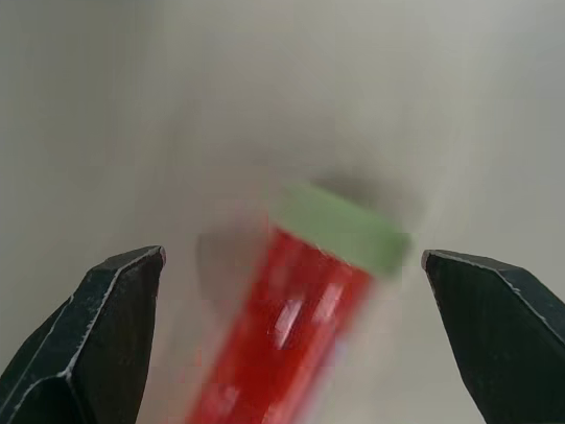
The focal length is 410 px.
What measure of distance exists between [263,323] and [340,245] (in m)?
0.028

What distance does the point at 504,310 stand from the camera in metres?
0.073

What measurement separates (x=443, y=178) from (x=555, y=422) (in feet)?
0.235

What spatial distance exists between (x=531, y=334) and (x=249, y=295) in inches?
2.60

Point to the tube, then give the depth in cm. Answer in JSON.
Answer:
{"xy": [283, 343], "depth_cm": 10.6}

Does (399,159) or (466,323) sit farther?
(399,159)

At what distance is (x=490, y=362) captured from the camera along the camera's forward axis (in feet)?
0.251

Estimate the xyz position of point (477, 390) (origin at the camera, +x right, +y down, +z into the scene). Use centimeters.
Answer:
(3.8, 3.4, 8.0)

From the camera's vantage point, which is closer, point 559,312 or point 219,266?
point 559,312

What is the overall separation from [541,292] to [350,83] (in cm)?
7.8

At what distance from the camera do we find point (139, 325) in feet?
0.261

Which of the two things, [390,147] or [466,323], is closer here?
[466,323]

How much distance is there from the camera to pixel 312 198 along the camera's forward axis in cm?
11.0

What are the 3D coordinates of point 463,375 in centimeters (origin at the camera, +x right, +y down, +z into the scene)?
(3.7, 3.3, 8.5)

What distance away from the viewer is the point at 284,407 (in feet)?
0.346

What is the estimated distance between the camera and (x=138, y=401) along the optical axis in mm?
75

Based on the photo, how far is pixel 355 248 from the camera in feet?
0.344

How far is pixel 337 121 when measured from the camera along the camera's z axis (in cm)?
12.2
